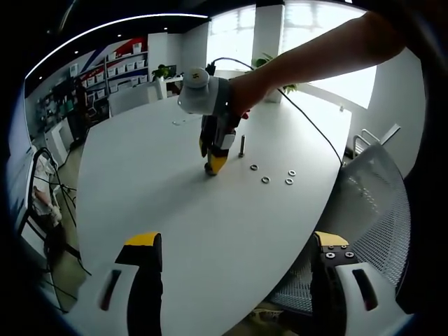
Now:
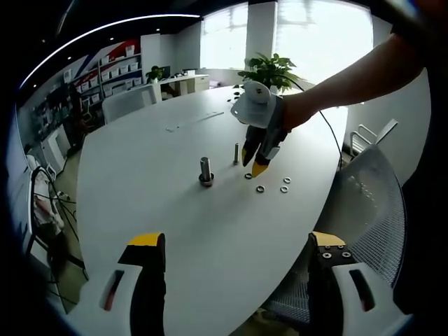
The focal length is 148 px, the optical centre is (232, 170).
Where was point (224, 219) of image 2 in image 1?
[227, 208]
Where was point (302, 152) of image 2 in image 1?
[307, 149]
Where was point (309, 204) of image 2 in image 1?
[313, 198]
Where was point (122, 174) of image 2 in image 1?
[125, 163]
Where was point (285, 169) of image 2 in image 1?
[290, 163]
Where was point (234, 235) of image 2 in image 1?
[237, 225]
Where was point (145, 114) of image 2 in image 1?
[150, 109]
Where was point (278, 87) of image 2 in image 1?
[283, 88]
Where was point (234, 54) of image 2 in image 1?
[240, 56]
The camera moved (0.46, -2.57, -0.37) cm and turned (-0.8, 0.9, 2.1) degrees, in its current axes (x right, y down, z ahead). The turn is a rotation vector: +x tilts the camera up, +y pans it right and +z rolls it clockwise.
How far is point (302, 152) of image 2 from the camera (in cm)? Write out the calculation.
Match in image 1: (307, 149)
Lens distortion: too large to triangulate
Estimated depth ~ 45.9 cm
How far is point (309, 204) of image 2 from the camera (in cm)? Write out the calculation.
Match in image 1: (313, 198)
Lens distortion: too large to triangulate
Estimated depth ~ 29.6 cm
